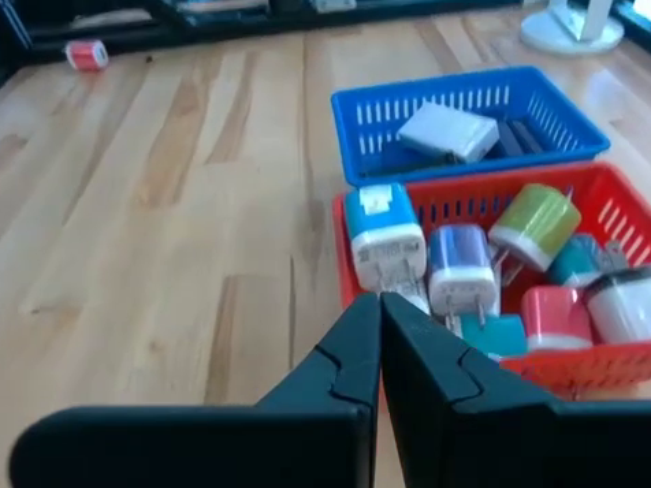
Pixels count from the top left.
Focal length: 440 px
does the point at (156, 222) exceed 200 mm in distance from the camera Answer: Yes.
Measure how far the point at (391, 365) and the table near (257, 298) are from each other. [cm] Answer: Close to 19.5 cm.
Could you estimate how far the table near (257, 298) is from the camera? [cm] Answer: That's 27.5 cm.
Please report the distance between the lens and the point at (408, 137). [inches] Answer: Maybe 12.4 in.
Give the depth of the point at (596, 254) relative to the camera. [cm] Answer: Roughly 22.3 cm from the viewpoint.
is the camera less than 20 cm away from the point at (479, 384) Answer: Yes.
